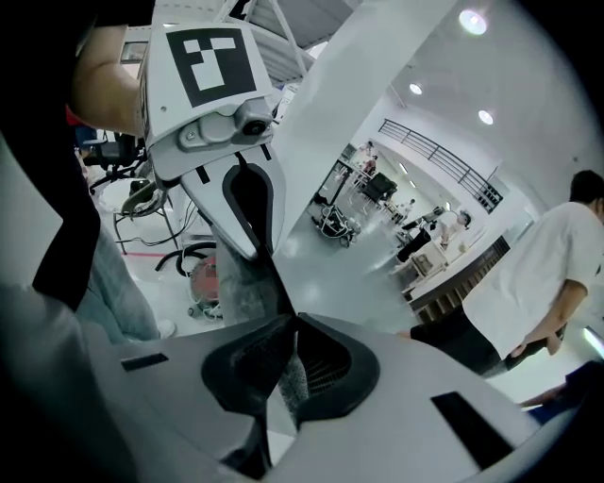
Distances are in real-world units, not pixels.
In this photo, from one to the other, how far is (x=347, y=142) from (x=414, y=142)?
6439 millimetres

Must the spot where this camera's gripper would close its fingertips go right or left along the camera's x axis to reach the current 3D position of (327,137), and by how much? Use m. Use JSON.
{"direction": "right", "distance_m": 0.124}

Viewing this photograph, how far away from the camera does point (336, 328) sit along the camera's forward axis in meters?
0.07

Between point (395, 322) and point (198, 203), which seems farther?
point (395, 322)

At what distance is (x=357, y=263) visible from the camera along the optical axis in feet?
5.41

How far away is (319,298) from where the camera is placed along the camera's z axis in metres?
1.05

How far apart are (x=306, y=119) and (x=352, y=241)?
1.75 meters

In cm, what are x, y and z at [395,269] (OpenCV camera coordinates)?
(163.8, 49.8, 213.5)

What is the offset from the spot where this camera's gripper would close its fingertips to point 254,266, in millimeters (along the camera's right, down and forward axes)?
(-37, -27, 28)

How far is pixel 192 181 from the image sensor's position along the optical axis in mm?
86

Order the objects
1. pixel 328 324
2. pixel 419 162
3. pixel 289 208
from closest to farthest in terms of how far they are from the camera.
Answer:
pixel 328 324 → pixel 289 208 → pixel 419 162

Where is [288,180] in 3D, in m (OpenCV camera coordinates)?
(-0.054, -0.282, 0.644)

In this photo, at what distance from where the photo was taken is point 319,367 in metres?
0.07

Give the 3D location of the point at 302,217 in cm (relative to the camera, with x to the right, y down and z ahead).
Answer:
(3.4, -28.0, 173.4)

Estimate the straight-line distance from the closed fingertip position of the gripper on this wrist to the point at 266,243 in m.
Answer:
0.07

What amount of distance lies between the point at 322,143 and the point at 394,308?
184.0 cm

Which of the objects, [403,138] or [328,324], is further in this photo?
[403,138]

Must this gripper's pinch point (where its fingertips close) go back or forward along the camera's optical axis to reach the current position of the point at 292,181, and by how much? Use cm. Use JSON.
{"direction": "forward", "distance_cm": 54.2}

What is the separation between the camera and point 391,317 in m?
1.29

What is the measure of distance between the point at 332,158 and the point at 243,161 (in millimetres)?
628

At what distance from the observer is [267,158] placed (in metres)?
0.13

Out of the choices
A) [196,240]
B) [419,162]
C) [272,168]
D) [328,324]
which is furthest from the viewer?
[419,162]

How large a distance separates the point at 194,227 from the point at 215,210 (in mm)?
1267

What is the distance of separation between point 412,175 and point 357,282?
552.1 cm

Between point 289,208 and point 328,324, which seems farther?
point 289,208

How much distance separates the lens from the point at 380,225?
3424mm

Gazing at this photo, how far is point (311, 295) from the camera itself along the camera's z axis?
103.4cm
